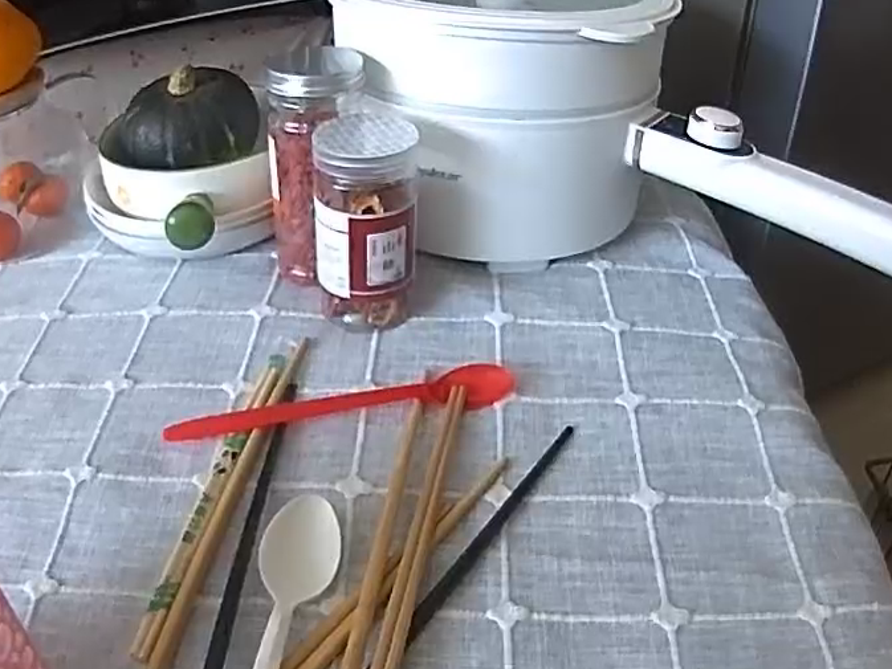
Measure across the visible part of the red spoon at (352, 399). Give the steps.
Real size ≈ 16.2 cm
Opposite edges: (211, 414), (514, 382)
Size in pixels = sqrt((514 - 211)^2 + (414 - 382)^2) = 305 px
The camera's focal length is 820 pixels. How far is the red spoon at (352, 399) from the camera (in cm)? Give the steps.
Depth = focal length * real size / size in pixels = 820 * 16.2 / 305 = 43.6 cm
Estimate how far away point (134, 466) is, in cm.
39.5
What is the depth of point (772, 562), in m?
0.363
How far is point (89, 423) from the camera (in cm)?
41.7
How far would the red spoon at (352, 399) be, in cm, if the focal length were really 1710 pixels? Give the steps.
Depth = focal length * real size / size in pixels = 1710 * 16.2 / 305 = 90.8 cm
